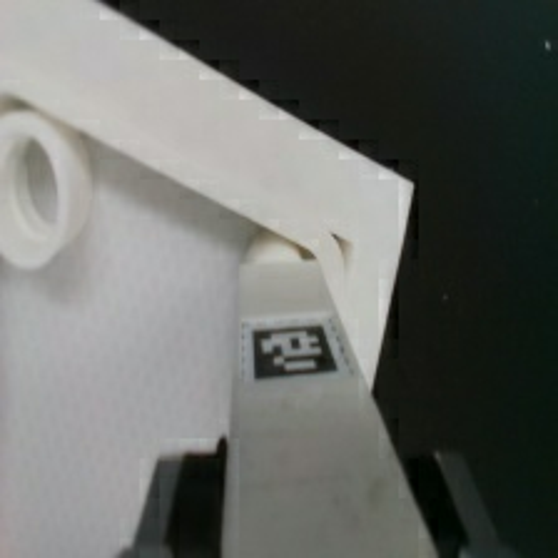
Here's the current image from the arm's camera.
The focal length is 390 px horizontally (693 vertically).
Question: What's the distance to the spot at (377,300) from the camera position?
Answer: Relative to the camera, the spot at (377,300) sits at a depth of 16.7cm.

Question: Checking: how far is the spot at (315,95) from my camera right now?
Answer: In camera coordinates, the spot at (315,95) has a depth of 18.2cm.

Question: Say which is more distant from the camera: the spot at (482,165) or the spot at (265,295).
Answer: Comparing how far the spot at (482,165) and the spot at (265,295) are from the camera, the farther is the spot at (482,165).

